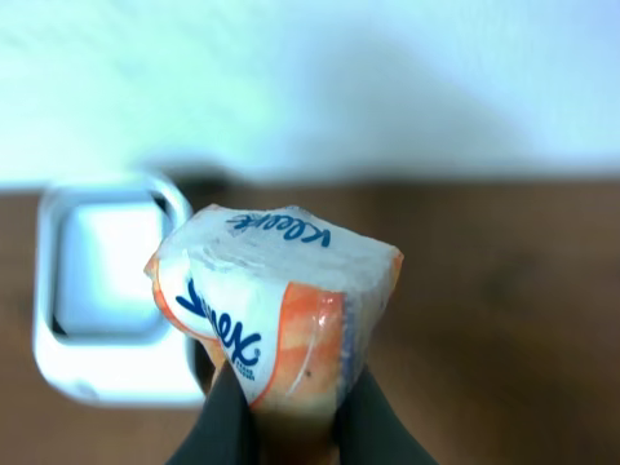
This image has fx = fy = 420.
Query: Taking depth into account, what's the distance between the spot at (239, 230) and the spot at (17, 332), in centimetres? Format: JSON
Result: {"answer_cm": 27.6}
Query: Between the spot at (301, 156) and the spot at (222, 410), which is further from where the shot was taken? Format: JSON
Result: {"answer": "spot at (301, 156)"}
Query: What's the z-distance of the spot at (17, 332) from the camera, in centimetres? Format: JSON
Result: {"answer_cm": 27.5}
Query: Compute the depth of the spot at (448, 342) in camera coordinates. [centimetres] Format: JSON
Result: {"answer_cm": 25.6}
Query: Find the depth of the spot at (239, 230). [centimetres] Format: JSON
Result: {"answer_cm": 8.5}
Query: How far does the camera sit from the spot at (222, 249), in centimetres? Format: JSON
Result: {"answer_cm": 8.0}
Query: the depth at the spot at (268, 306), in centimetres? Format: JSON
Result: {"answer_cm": 6.7}
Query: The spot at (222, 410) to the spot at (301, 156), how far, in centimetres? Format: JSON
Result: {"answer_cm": 23.8}
